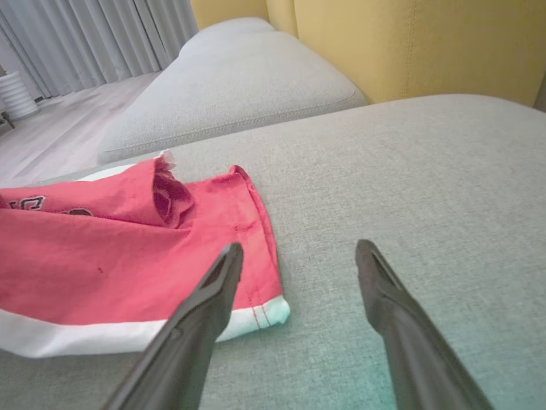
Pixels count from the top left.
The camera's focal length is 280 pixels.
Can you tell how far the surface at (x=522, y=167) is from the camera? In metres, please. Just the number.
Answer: 0.20
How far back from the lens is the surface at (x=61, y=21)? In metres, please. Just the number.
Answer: 2.99
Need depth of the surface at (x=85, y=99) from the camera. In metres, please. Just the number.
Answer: 2.78
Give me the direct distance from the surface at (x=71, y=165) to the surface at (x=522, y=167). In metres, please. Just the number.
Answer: 1.75
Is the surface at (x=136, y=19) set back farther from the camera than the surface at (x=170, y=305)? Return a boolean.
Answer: True
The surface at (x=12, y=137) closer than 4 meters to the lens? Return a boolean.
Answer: True
